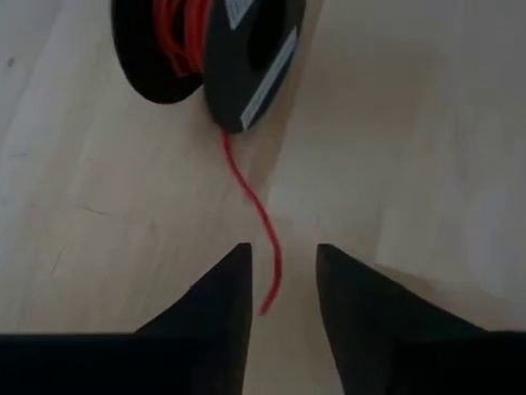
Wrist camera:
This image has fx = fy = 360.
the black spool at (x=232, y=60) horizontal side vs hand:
left
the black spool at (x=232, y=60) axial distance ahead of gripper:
2 centimetres
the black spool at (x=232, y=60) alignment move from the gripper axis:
left: 2 centimetres, up: 6 centimetres
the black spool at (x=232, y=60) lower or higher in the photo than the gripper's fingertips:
higher
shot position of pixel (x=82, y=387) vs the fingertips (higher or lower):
lower
